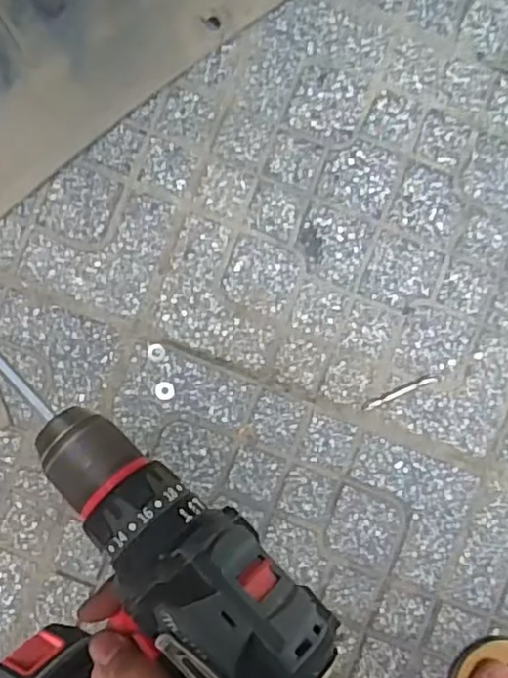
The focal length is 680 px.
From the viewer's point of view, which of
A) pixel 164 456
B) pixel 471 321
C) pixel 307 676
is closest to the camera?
pixel 307 676

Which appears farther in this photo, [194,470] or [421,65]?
[421,65]

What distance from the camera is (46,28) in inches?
22.13

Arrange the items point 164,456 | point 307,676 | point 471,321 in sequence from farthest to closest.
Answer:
point 471,321, point 164,456, point 307,676

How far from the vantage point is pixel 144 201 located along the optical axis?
55.4 centimetres

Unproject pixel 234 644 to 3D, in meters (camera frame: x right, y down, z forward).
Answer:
(-0.007, 0.120, 0.252)

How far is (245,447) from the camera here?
0.529 metres

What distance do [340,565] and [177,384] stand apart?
19.2 centimetres

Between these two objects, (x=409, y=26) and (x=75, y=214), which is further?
(x=409, y=26)

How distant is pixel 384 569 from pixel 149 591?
0.313 m

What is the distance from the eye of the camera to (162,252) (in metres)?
0.549

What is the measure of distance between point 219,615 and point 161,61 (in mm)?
450

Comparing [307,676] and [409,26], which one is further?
[409,26]

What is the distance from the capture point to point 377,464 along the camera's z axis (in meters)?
0.541

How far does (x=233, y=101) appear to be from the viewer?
0.577 m

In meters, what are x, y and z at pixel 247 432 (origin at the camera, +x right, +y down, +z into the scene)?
(-0.006, 0.075, 0.531)

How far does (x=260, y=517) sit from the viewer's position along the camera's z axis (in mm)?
519

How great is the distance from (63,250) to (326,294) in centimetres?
21.0

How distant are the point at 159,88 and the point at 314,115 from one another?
12.3 centimetres

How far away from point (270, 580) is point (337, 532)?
273mm

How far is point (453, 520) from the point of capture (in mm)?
542

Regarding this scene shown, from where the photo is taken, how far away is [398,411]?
0.552 m

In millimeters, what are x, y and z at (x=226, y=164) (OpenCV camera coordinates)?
(-24, -133, 568)
